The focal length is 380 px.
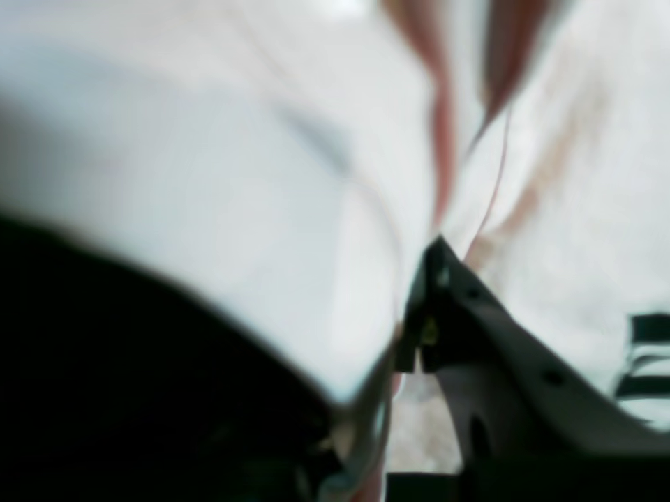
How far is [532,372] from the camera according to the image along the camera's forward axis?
60 mm

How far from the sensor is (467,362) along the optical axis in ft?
0.253

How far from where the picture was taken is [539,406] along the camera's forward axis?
5.3 cm

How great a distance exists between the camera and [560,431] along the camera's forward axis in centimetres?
4.9
